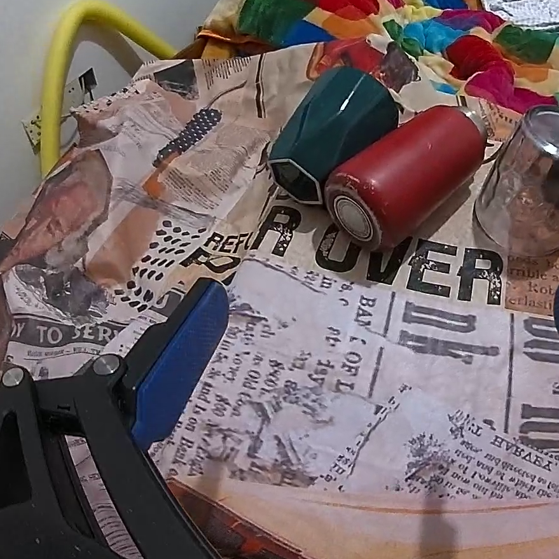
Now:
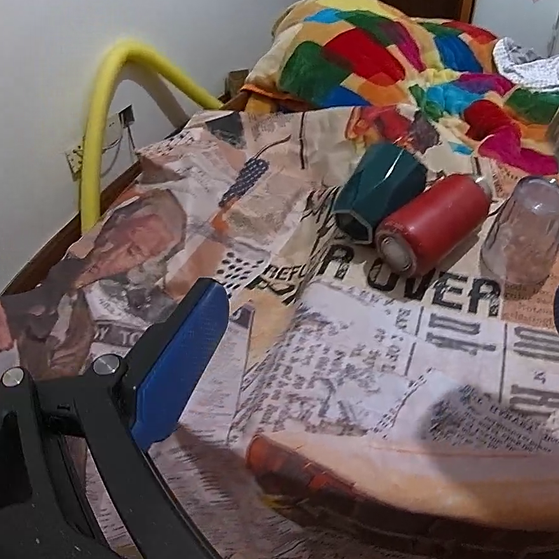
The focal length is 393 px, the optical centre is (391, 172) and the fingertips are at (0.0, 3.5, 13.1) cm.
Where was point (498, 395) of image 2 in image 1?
[504, 421]
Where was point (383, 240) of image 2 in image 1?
[335, 198]
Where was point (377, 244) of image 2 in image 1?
[328, 205]
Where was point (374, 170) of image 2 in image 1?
[324, 103]
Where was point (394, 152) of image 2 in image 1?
[352, 78]
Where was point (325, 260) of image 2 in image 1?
[262, 228]
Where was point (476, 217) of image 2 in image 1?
[467, 162]
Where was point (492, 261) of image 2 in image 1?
[490, 224]
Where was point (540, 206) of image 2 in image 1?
[558, 146]
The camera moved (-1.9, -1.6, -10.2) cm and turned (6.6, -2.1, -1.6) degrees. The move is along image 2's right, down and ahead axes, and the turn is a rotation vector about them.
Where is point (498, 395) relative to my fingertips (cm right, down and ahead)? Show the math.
Same point in image 1: (504, 421)
Lens distortion: significant, but it mostly cancels in the depth
Without the rotation = (504, 421) rotated by (-6.6, 2.1, 1.6) degrees = (522, 497)
Shift in y = 497 - 395 = 102 px
Pixels from centre = 497 - 172 = 325 px
Depth = (focal length · move down - pixels from centre · move ahead) / shift = (393 · (-1.6) - 325 · (-10.2)) / 102 = (-628.8 - (-3315)) / 102 = 2686.2 / 102 = 26.3 cm
Right of the camera ≈ 8.4 cm
Down from the camera ≈ 17.5 cm
From the fingertips = (right, down, depth) - fingertips = (8.4, 17.5, 26.3) - (0.0, 3.5, 13.1) = (8.4, 14.0, 13.2) cm
Is that point where the fingertips would close? no
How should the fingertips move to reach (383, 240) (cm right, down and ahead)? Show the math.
Same point in image 1: (335, 198)
Lens distortion: small
Without the rotation = (335, 198) rotated by (-6.6, 2.1, 1.6) degrees = (348, 242)
Shift in x = 348 - 383 = -35 px
Pixels from centre = 348 - 391 = -43 px
Depth = (focal length · move right - pixels from centre · move ahead) / shift = (393 · (-1.9) - (-43) · (-10.2)) / (-35) = (-746.7 - 438.6) / (-35) = -1185.3 / (-35) = 33.9 cm
Right of the camera = (x - centre x) · depth / focal length = (383 - 391) · 33.9 / 393 = -0.7 cm
Down from the camera = (y - centre y) · depth / focal length = (240 - 172) · 33.9 / 393 = 5.9 cm
From the fingertips = (right, down, depth) - fingertips = (-0.7, 5.9, 33.9) - (0.0, 3.5, 13.1) = (-0.7, 2.4, 20.8) cm
Is that point where the fingertips would close? no
